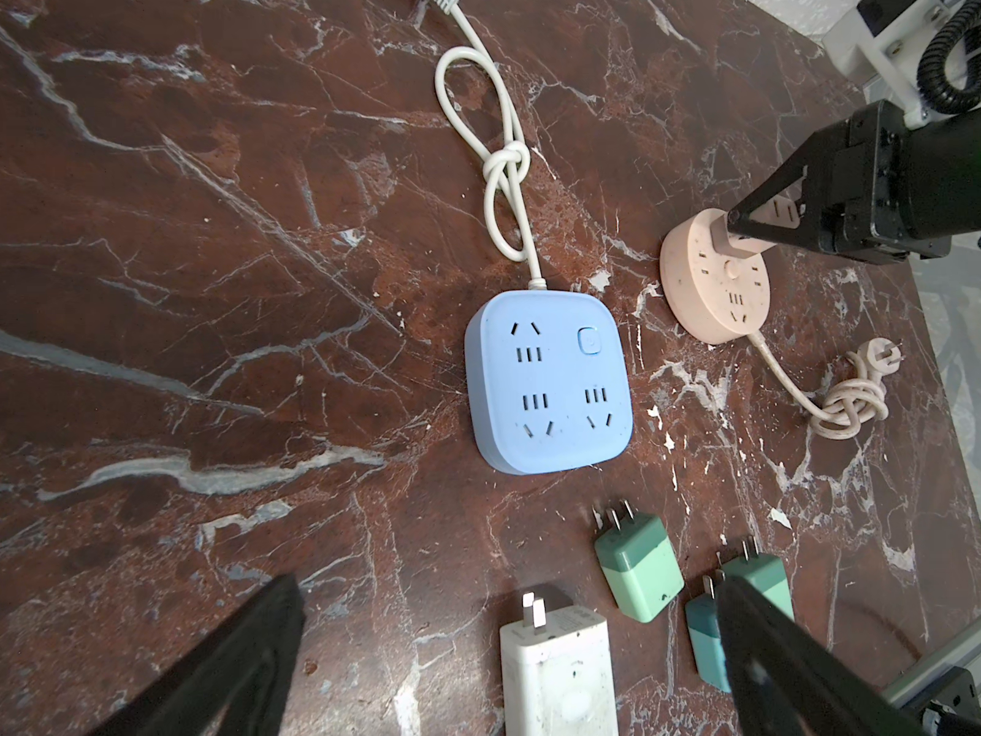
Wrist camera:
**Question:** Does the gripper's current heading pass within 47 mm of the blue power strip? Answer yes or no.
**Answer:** yes

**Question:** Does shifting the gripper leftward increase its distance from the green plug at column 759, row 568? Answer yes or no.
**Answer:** yes

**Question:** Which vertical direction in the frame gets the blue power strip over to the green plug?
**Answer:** down

